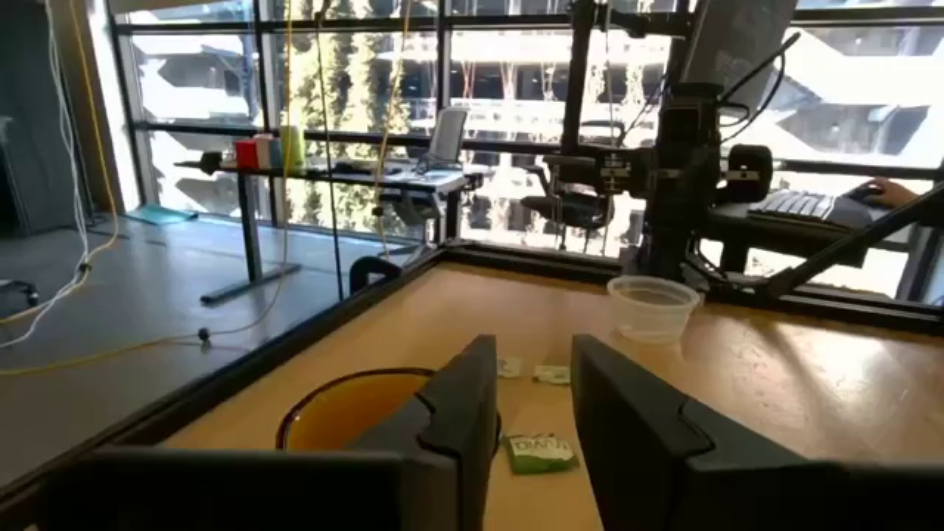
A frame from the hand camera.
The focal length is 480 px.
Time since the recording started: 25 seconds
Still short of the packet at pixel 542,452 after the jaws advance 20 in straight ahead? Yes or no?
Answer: No
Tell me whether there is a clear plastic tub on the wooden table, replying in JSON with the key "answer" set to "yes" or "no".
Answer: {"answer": "yes"}
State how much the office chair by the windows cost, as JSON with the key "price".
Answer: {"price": "can't tell from the photo"}
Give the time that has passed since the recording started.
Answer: 25 seconds
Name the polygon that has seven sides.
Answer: A heptagon
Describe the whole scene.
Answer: A dark two-fingered gripper reaches over a wooden table that holds an amber bowl, a clear plastic tub and a few small packets. Behind it is a bright room with tall windows, desks, an office chair and hanging cables. Part of a person's arm is visible at the right, with a hand near a keyboard.
